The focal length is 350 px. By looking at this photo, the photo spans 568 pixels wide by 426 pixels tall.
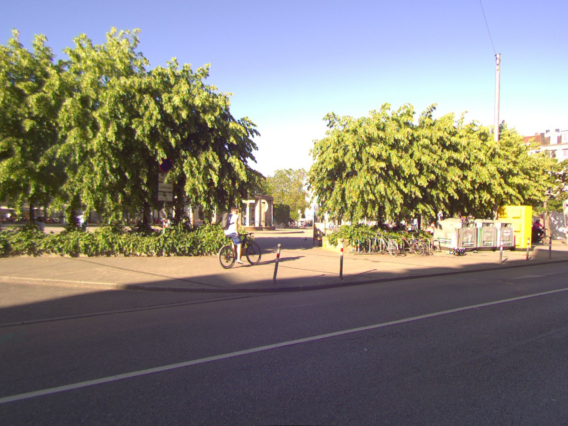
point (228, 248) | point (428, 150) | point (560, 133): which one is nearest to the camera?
point (228, 248)

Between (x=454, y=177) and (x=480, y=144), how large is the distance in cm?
403

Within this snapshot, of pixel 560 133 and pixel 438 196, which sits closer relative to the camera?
pixel 438 196

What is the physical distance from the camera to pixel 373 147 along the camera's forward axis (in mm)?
15098

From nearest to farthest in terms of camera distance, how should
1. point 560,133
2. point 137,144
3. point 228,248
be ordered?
point 228,248 → point 137,144 → point 560,133

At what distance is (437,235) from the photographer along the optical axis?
17.5 m

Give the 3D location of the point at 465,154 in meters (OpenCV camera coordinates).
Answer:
(9.30, -2.88, 17.68)

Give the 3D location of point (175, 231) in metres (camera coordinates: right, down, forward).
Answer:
(-4.20, 0.71, 13.68)

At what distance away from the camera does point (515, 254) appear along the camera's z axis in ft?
51.3

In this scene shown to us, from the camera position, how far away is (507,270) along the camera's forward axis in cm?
1122

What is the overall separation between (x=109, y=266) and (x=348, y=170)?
35.2 feet

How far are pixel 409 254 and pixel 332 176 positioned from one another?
5103mm

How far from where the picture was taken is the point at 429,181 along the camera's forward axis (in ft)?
59.3

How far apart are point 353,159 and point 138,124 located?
915 centimetres

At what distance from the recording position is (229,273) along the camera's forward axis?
9575 millimetres

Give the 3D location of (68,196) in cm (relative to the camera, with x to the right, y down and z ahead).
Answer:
(-736, -54, 1218)

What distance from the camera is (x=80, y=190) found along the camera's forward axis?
40.0 feet

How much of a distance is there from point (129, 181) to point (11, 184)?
3674 millimetres

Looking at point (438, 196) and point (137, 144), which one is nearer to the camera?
point (137, 144)

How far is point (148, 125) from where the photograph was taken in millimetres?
12911

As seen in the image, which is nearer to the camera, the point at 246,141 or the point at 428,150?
the point at 246,141

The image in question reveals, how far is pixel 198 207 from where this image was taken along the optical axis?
48.8ft

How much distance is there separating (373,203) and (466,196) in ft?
20.8
